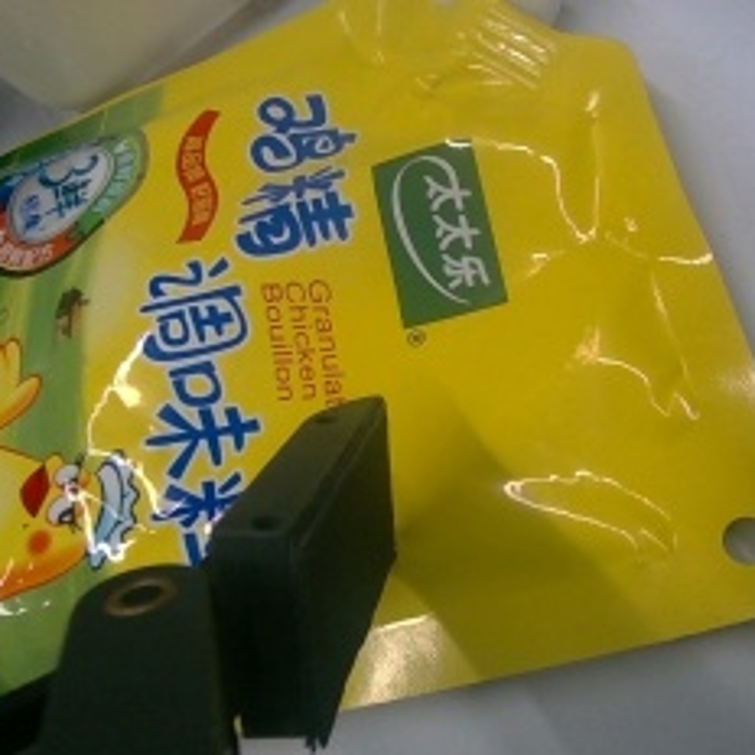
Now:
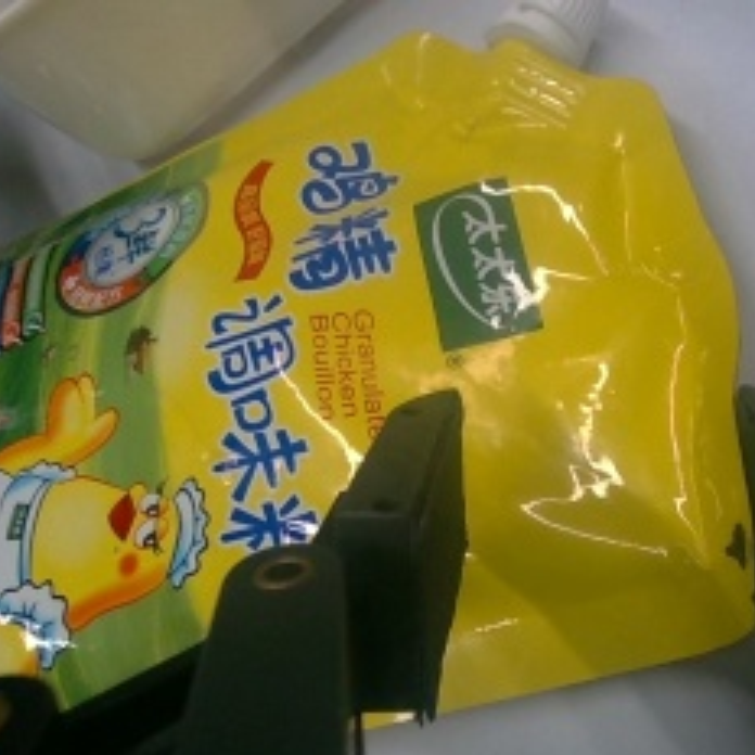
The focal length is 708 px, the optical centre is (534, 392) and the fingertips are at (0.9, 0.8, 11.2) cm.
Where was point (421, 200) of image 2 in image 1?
[380, 160]
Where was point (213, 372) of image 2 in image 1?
[147, 338]
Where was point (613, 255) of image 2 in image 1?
[583, 226]
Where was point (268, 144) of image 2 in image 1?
[214, 93]
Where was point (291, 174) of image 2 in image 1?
[239, 126]
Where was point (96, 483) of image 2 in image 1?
[10, 454]
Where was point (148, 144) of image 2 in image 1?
[84, 91]
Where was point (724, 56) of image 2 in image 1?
[705, 25]
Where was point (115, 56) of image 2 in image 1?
out of view
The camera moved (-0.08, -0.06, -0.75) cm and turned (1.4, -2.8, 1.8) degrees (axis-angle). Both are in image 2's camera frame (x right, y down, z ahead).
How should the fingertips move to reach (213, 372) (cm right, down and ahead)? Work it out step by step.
In image 1: (147, 338)
Lens distortion: small
With the camera's turn undone = (147, 338) rotated by (-1.4, 2.8, -1.8) degrees = (190, 368)
Disparity in x = 190 - 213 = -23 px
Pixels from centre = 190 - 534 = -344 px
Depth = (focal length · move right - pixels from centre · move ahead) / disparity = (708 · (-0.08) - (-344) · (-0.75)) / (-23) = (-56.64 - 258) / (-23) = -314.64 / (-23) = 13.7 cm
Right of the camera = (x - centre x) · depth / focal length = (213 - 534) · 13.7 / 708 = -6.2 cm
Down from the camera = (y - centre y) · depth / focal length = (372 - 392) · 13.7 / 708 = -0.4 cm
From the fingertips = (right, down, depth) - fingertips = (-6.2, -0.4, 13.7) - (0.9, 0.8, 11.2) = (-7.1, -1.2, 2.5) cm
Is that point where the fingertips would close? no
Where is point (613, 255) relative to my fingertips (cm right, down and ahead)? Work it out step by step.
In image 1: (583, 226)
Lens distortion: small
With the camera's turn undone = (583, 226) rotated by (-1.4, 2.8, -1.8) degrees = (613, 241)
Disparity in y = 241 - 255 = -14 px
Pixels from centre = 241 - 392 = -151 px
Depth = (focal length · move down - pixels from centre · move ahead) / disparity = (708 · (-0.06) - (-151) · (-0.75)) / (-14) = (-42.48 - 113.25) / (-14) = -155.73 / (-14) = 11.1 cm
Right of the camera = (x - centre x) · depth / focal length = (613 - 534) · 11.1 / 708 = 1.2 cm
Down from the camera = (y - centre y) · depth / focal length = (255 - 392) · 11.1 / 708 = -2.1 cm
From the fingertips = (right, down, depth) - fingertips = (1.2, -2.1, 11.1) - (0.9, 0.8, 11.2) = (0.3, -2.9, -0.1) cm
Is that point where the fingertips would close? no
